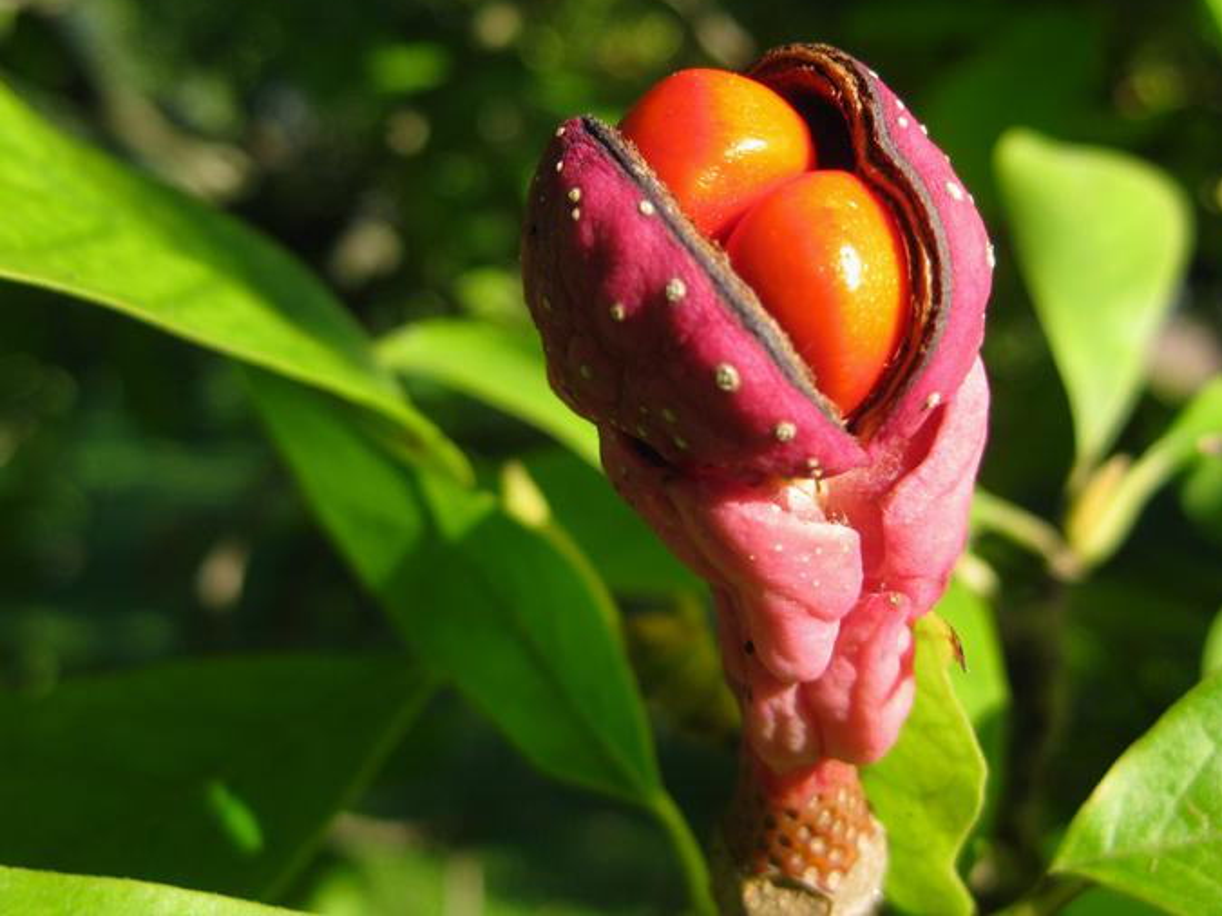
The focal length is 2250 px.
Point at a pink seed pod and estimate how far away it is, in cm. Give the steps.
Location: (763, 415)
Opposite edges: (752, 67), (866, 757)
Span in pixels = √((866 - 752)² + (757 - 67)²) = 699 px
Physical span ≈ 3.9 cm
Distance from the camera = focal length × physical span / span in pixels = 2250 × 3.9 / 699 = 12.6 cm
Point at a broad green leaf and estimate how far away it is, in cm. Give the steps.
Location: (477, 596)
Opposite edges: (256, 375), (658, 788)
Span in pixels = √((658 - 256)² + (788 - 375)²) = 576 px
Physical span ≈ 4.5 cm
Distance from the camera = focal length × physical span / span in pixels = 2250 × 4.5 / 576 = 17.6 cm
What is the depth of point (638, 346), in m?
0.119
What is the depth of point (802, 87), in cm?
13.0
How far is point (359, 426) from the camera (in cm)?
17.9
